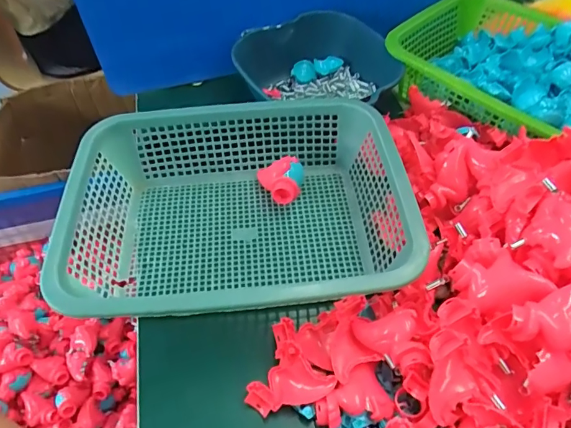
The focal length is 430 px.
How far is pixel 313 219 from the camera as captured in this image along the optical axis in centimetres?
52.8

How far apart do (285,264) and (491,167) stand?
0.799 ft

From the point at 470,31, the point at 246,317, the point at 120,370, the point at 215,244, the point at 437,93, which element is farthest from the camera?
the point at 120,370

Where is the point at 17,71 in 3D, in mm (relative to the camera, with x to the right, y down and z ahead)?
(-694, -370, 1104)

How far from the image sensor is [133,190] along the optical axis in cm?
54.4

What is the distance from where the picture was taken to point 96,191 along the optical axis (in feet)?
1.553

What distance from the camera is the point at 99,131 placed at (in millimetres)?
511

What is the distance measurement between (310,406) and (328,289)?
0.105 metres

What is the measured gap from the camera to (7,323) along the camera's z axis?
0.867 meters

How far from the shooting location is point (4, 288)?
3.102 feet

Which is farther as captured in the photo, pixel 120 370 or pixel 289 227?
pixel 120 370

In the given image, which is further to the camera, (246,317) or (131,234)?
(131,234)

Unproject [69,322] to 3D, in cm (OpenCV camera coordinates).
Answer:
(-43.3, 21.9, 85.7)

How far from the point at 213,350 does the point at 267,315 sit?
0.065m

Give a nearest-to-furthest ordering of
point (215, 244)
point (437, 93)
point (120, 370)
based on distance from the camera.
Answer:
1. point (215, 244)
2. point (437, 93)
3. point (120, 370)

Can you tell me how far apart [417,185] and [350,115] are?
0.393 ft

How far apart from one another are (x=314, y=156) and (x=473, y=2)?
1.362 feet

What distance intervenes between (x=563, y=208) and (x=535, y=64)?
366mm

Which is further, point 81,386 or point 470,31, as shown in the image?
point 81,386

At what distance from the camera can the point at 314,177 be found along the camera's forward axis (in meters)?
0.568

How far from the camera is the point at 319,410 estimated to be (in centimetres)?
37.2

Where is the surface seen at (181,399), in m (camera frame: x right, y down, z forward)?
(-0.096, 0.172, 0.396)

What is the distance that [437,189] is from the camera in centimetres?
47.5
